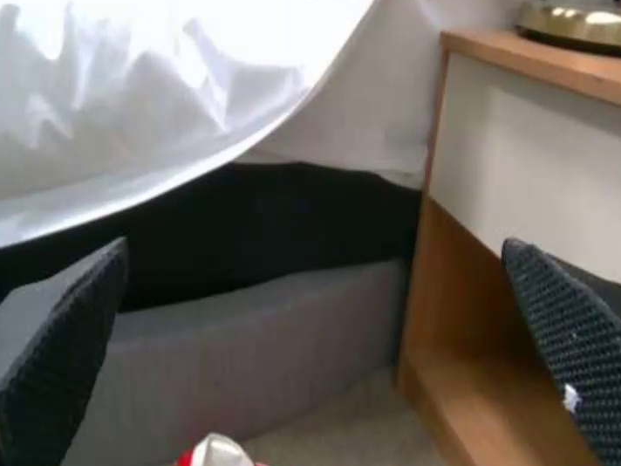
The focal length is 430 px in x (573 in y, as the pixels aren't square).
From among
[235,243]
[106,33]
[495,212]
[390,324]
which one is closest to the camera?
[106,33]

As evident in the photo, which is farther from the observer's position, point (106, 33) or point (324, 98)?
point (324, 98)

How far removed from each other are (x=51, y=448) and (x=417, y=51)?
0.527 metres

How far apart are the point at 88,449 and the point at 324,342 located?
0.363 m

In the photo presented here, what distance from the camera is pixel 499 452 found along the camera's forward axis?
582 mm

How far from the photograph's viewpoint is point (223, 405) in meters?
0.620

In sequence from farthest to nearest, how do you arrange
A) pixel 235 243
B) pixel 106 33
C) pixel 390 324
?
pixel 390 324, pixel 235 243, pixel 106 33

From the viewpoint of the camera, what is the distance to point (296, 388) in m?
0.675

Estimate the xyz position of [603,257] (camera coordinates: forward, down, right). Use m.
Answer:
(0.353, 0.015, 0.231)

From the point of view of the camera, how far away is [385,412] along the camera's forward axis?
707 millimetres

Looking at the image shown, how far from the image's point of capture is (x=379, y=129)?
1.839 feet

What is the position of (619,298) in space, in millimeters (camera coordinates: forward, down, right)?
(91, 10, 63)

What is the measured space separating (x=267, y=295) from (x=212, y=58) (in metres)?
0.298

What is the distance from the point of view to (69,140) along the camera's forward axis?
400 mm

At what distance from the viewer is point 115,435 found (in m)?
0.566

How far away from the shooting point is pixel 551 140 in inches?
15.48

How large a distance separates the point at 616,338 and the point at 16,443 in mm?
109

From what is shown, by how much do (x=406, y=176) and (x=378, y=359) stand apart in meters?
0.276

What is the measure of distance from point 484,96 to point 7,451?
48.9 cm

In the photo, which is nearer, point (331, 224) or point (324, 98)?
point (324, 98)

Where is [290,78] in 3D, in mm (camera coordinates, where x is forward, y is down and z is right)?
(419, -113, -20)

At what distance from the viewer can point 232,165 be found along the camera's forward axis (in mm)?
532

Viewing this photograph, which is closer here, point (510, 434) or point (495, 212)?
point (495, 212)
